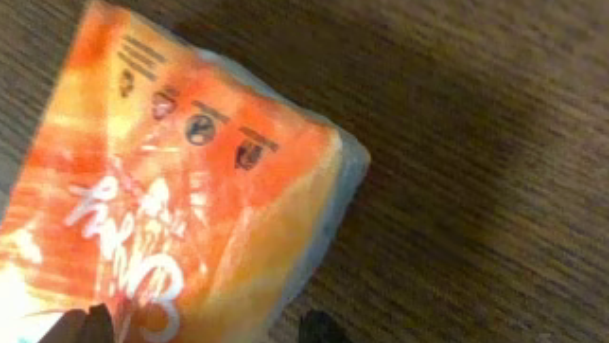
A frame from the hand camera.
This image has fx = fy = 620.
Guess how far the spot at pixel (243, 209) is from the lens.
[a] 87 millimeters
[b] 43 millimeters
a
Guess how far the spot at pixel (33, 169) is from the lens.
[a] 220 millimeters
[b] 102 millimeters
b
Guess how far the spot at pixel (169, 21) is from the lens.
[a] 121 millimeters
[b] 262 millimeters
a
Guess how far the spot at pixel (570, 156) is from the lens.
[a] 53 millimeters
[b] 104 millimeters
b
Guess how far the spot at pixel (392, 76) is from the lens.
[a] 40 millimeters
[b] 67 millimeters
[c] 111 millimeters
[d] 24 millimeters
c
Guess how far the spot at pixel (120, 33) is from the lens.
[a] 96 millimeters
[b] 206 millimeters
a
